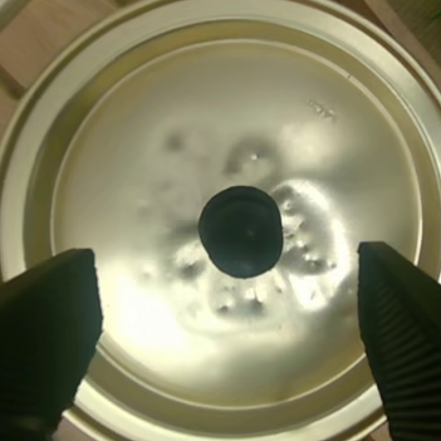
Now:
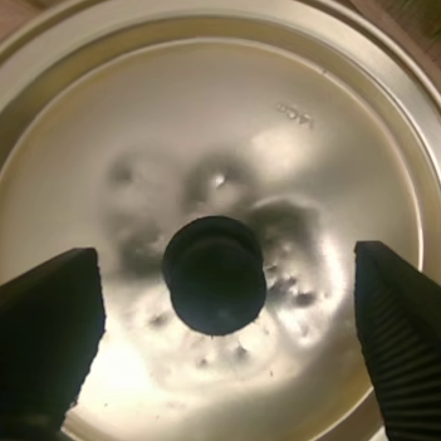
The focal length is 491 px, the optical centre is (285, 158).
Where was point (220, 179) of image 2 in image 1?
[253, 156]
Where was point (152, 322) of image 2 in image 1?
[185, 269]
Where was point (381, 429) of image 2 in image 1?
[374, 390]
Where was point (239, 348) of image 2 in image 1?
[255, 300]
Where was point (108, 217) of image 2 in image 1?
[159, 178]
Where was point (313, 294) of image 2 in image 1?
[322, 262]
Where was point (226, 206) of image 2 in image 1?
[256, 179]
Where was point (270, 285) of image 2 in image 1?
[286, 250]
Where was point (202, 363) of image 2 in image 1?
[223, 309]
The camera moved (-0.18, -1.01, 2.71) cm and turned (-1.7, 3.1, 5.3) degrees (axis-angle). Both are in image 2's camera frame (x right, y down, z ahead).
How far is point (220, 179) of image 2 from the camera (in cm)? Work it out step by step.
Same point in image 1: (253, 156)
Lens distortion: small
Without the rotation = (253, 156) rotated by (1.7, -3.1, -5.3) degrees = (225, 146)
Shift in y = 146 - 179 = -33 px
Pixels from centre = 146 - 158 = -12 px
Depth = (focal length * move down - pixels from centre * move ahead) / shift = (491 * (-1.01) - (-12) * 2.71) / (-33) = (-495.91 - (-32.52)) / (-33) = -463.39 / (-33) = 14.0 cm
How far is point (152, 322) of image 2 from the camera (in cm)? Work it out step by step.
Same point in image 1: (185, 269)
Lens distortion: small
Without the rotation = (185, 269) rotated by (1.7, -3.1, -5.3) degrees = (168, 265)
Shift in y = 265 - 322 = -57 px
Pixels from centre = 265 - 158 = 107 px
Depth = (focal length * move down - pixels from centre * move ahead) / shift = (491 * (-1.01) - 107 * 2.71) / (-57) = (-495.91 - 289.97) / (-57) = -785.88 / (-57) = 13.8 cm
